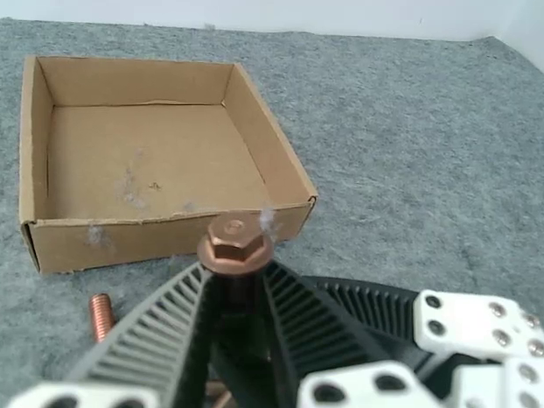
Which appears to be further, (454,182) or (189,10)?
(189,10)

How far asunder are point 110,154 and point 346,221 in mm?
169

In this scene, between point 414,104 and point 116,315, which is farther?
point 414,104

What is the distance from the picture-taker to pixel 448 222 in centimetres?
30.9

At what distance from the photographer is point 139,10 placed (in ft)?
1.436

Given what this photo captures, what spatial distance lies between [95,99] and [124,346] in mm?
257

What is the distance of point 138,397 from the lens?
0.067m

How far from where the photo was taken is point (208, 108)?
1.043 feet

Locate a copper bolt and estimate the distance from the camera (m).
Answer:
(234, 240), 0.111 m

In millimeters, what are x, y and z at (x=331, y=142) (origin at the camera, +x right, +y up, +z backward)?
(54, 56, -356)

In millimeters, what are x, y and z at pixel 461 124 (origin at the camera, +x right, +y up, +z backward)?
(200, 84, -420)

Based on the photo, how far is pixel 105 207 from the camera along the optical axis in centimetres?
22.8

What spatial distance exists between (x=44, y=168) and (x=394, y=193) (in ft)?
0.818

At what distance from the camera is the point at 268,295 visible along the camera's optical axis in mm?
106

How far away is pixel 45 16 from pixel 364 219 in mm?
382

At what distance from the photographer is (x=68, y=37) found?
0.389 metres

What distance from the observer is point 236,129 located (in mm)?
308

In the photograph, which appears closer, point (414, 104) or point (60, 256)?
point (60, 256)
